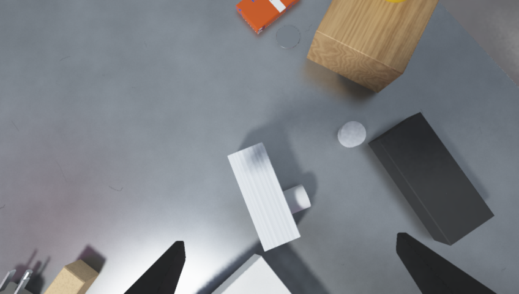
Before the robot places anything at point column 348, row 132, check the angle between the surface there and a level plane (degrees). 0°
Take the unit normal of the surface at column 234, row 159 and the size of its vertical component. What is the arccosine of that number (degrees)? 0°
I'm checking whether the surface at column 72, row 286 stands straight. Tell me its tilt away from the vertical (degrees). 90°
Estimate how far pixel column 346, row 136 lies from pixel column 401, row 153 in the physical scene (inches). 1.7 in
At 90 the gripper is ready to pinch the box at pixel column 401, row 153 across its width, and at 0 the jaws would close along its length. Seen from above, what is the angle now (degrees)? 60°
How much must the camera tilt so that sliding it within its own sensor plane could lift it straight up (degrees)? 83°
